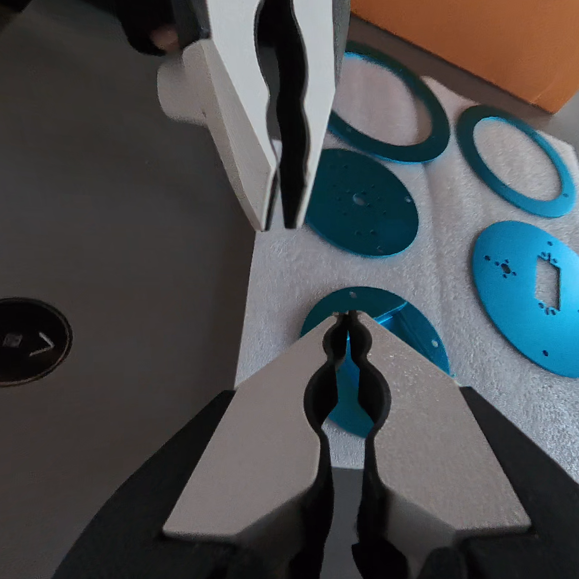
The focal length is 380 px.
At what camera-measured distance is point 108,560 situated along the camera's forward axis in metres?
0.060

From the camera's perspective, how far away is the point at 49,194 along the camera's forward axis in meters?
0.194

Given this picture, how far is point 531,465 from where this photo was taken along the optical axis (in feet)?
0.209

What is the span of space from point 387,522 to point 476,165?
0.291 m

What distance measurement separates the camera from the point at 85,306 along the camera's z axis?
0.169 metres

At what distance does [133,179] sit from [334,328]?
0.138 m

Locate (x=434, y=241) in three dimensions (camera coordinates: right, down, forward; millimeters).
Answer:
(92, -29, 236)

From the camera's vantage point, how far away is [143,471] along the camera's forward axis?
2.99 inches

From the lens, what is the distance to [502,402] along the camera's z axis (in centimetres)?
18.4

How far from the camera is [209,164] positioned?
0.742ft

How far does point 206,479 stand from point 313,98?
0.159 metres

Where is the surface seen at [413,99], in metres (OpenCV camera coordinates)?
(0.099, -0.143, 0.310)

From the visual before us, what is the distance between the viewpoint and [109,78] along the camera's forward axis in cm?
24.1

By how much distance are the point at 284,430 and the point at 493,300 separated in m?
0.188

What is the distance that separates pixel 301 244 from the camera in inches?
8.20

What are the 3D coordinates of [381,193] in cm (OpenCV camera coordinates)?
(6.0, -5.7, 24.3)
